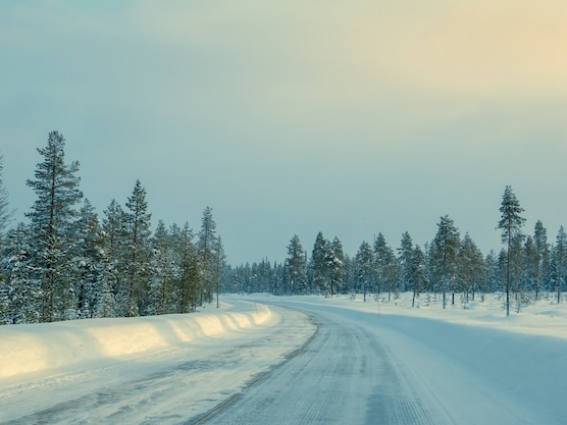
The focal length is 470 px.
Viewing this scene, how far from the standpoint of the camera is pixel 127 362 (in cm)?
1273

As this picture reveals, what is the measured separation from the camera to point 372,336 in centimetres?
2277

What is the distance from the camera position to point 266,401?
812 centimetres

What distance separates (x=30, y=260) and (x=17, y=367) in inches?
1094

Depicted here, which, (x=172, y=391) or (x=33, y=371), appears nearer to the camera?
(x=172, y=391)

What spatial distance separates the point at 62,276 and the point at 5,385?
3193 cm

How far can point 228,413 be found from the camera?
23.5ft

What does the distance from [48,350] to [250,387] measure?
5.52 metres

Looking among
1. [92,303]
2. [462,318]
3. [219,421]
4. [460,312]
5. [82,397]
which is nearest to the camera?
[219,421]

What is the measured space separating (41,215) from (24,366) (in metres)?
27.3

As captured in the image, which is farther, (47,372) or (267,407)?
(47,372)

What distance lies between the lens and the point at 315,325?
97.9 ft

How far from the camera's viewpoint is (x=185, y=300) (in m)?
63.0

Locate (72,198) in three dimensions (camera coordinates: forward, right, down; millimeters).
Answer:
(34606, -15494, -1048)

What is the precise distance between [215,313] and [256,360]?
15.7 metres

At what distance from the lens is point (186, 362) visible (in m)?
12.9

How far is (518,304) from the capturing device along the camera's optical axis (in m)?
44.2

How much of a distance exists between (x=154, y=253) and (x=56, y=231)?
19078 millimetres

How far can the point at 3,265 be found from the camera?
1368 inches

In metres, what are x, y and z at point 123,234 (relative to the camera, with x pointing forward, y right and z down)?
(44.67, -15.17, 2.14)

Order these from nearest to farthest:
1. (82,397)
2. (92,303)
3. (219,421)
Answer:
(219,421)
(82,397)
(92,303)

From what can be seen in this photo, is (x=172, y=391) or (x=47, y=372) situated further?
(x=47, y=372)

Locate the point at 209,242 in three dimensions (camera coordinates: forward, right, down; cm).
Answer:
(7942, -1252, 501)
